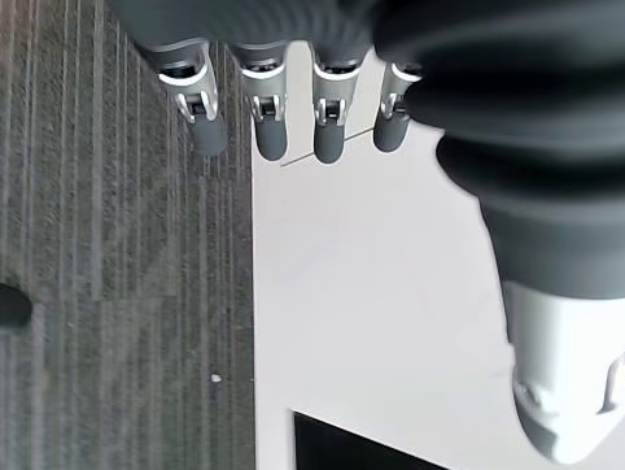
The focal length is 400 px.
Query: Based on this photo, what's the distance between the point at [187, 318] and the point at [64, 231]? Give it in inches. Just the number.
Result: 8.4
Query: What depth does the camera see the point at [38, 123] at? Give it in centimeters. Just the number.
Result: 55.5
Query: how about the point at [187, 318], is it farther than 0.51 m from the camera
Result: yes
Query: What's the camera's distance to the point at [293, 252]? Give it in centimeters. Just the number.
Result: 65.4
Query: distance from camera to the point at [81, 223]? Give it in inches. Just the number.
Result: 22.6
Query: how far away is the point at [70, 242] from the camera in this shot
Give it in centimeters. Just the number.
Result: 56.3
